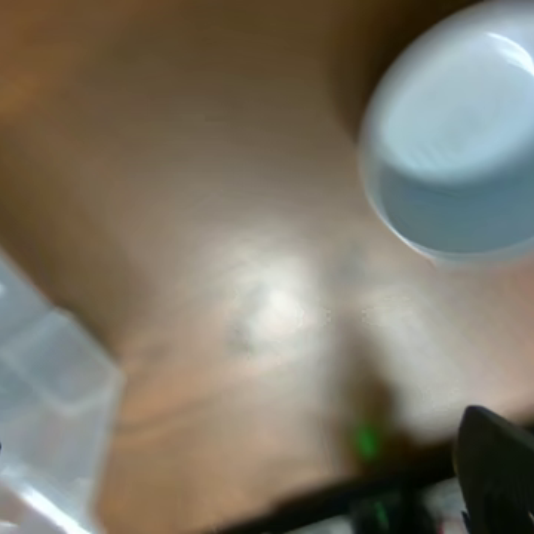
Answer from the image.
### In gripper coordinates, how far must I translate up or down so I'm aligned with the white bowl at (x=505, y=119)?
36 mm up.

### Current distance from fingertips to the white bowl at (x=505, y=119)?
Roughly 250 mm.

